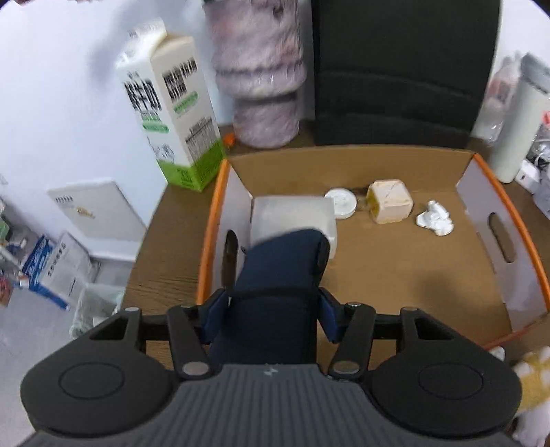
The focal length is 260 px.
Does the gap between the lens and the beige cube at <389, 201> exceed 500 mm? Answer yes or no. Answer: No
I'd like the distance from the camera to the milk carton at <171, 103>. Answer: The camera's distance to the milk carton at <171, 103> comes out to 238 mm.
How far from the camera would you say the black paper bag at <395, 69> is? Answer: The estimated depth of the black paper bag at <395, 69> from the camera is 257 mm.
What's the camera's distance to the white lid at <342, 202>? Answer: The estimated depth of the white lid at <342, 202> from the camera is 293 mm.
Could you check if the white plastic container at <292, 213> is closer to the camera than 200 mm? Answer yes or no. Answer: No
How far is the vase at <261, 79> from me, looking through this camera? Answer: The vase at <261, 79> lies at roughly 283 mm from the camera.
